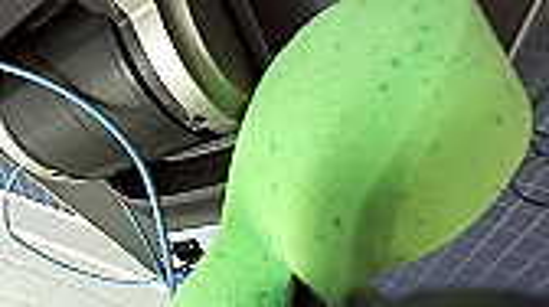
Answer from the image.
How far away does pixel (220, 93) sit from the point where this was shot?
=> about 15.4 cm
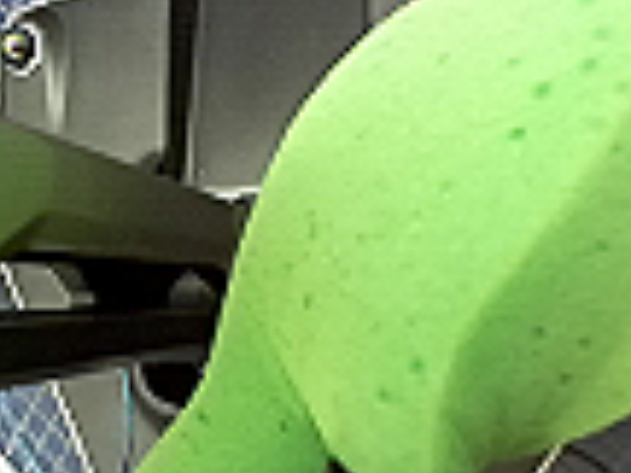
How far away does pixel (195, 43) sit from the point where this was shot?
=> about 51.1 cm
